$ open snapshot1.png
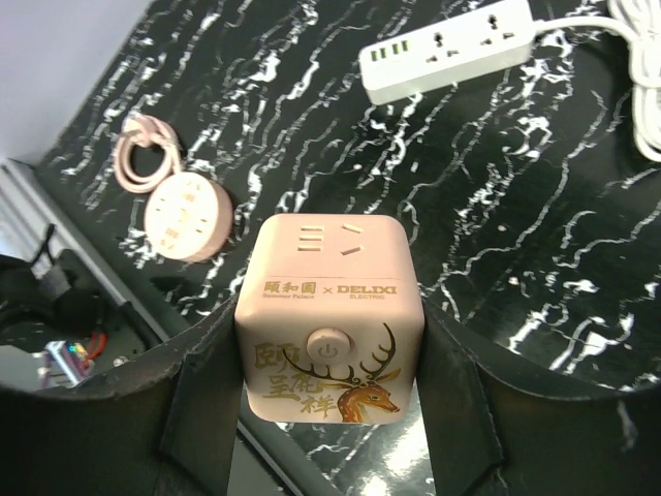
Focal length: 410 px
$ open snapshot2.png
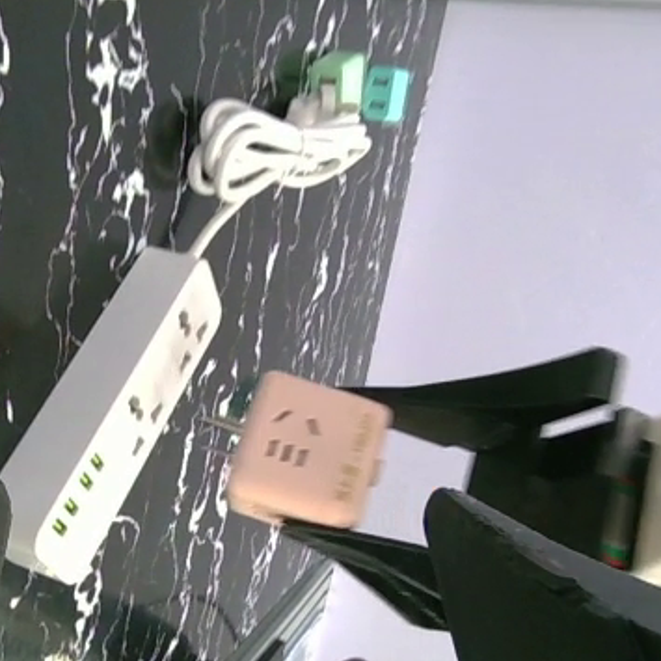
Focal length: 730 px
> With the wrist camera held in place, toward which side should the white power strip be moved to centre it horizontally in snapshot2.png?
Right.
